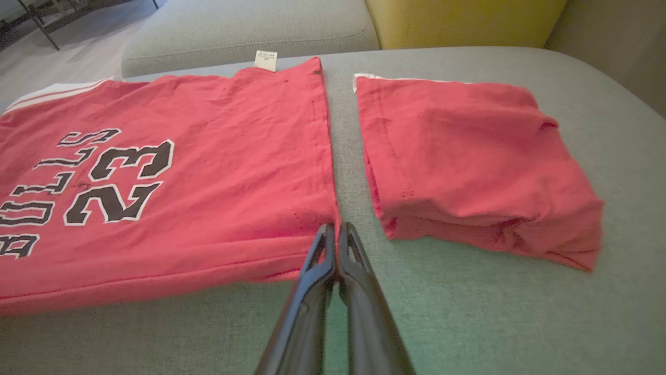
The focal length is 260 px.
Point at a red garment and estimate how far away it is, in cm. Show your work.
Position in the image: (479, 184)
Edges: (364, 147), (590, 184)
Apparent size = √((590 - 364)² + (184 - 147)²) = 229 px
Actual size ≈ 14.7 cm
Depth = focal length · actual size / apparent size = 260 · 14.7 / 229 = 16.7 cm
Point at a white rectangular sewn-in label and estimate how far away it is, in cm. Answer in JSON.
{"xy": [267, 58], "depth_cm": 31.7}
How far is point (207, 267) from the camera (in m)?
0.150
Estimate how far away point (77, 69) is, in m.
1.291
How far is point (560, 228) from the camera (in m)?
0.144
